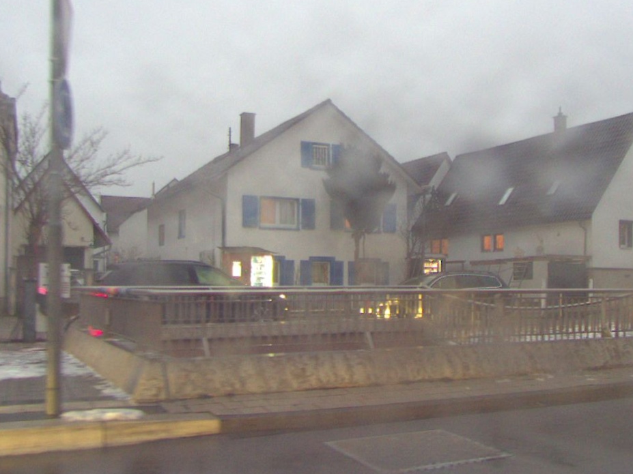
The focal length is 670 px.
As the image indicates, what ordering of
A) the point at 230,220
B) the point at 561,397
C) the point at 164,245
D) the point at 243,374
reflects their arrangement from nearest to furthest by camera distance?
the point at 243,374
the point at 561,397
the point at 230,220
the point at 164,245

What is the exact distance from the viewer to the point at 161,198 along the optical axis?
33.0 meters

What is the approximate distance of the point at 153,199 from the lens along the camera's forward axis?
106 ft

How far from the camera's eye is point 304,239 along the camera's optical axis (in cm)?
2621

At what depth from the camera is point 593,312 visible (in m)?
9.79

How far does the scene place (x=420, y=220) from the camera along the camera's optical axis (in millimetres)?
27197

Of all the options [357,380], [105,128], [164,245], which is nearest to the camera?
[357,380]

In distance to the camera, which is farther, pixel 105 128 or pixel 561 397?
pixel 105 128

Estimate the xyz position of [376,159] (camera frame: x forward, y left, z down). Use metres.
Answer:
(25.90, -2.27, -2.83)

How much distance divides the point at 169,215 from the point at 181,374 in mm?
25866

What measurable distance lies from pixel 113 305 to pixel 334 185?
16.6 meters

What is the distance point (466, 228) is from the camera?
3967 centimetres

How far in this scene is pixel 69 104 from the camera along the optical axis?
6.10 meters

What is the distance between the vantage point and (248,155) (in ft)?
83.4

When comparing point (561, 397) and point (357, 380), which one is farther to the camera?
point (561, 397)

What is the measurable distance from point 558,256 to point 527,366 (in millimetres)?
26064

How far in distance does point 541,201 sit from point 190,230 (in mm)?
18281

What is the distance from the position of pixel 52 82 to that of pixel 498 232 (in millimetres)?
33851

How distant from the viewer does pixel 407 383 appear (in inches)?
301

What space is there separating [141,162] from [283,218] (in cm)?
1333

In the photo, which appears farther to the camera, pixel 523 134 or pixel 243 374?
pixel 523 134

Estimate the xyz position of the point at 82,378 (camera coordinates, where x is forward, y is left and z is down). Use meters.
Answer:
(7.62, 2.71, 1.58)

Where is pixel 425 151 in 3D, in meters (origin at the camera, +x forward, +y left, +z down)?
(47.50, -7.50, -5.66)
